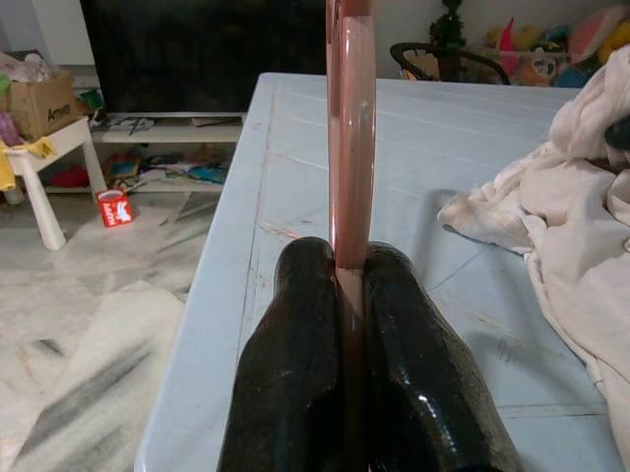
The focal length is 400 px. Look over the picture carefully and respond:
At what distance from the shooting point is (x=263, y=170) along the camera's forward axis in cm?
36.4

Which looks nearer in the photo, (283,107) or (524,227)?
(524,227)

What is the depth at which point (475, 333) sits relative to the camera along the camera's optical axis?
0.199 m

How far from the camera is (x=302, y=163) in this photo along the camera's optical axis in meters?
0.383

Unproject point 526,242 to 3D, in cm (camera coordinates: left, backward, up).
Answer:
(-12.9, -24.8, -0.4)

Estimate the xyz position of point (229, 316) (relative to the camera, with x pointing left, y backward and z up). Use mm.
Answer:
(45, -205, -41)

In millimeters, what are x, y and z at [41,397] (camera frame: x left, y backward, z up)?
(680, -984, -400)

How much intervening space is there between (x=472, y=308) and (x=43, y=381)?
46.26 inches

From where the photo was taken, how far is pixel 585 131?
9.27 inches

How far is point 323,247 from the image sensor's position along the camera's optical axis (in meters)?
0.086

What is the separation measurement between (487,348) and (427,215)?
0.128 meters

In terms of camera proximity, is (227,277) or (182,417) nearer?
(182,417)

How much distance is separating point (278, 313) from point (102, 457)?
1.028 meters

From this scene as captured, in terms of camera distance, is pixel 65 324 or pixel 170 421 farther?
pixel 65 324

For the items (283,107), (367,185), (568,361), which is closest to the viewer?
(367,185)

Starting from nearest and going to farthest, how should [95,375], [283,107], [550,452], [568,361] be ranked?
1. [550,452]
2. [568,361]
3. [283,107]
4. [95,375]

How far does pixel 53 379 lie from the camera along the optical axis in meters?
1.029

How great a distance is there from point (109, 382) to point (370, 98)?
116.0 centimetres

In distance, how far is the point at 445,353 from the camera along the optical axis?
6.1 centimetres

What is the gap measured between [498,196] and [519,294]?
90 mm

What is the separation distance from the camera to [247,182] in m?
0.340

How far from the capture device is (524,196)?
25.8 centimetres

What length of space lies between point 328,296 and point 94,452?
3.429 ft
